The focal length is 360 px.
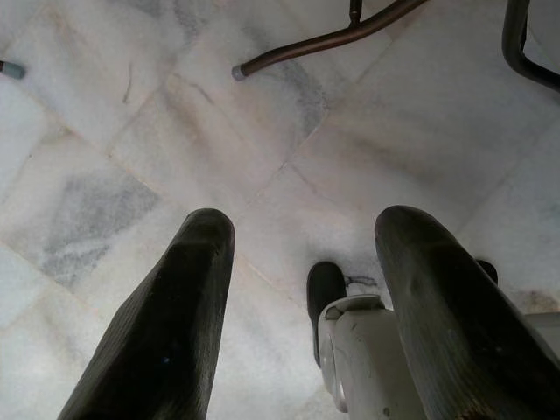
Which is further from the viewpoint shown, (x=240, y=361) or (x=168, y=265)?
(x=240, y=361)

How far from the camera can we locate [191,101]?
0.673 meters

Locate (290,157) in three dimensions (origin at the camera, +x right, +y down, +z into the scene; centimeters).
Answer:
(1.4, -9.7, 66.5)

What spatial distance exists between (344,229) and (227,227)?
1.887 feet

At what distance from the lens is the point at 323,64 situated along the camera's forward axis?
2.187ft

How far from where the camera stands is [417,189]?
2.161 ft

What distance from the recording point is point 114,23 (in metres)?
0.681

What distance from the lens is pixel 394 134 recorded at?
0.662 metres

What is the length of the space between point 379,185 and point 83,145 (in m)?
0.563

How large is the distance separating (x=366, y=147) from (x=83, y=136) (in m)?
0.537

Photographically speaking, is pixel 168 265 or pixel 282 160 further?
pixel 282 160

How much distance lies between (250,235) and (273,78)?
0.979ft

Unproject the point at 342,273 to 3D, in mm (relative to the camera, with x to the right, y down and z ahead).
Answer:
(108, 116, 645)

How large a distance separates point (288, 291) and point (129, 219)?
325mm

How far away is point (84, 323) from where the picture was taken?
0.666 metres

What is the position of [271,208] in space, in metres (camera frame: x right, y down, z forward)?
(-0.020, -0.001, 0.660)

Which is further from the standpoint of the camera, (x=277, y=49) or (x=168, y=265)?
(x=277, y=49)

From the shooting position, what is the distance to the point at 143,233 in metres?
0.665

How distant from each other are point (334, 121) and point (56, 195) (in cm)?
54.4

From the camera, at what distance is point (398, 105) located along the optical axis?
662 millimetres

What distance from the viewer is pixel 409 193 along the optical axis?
0.659m
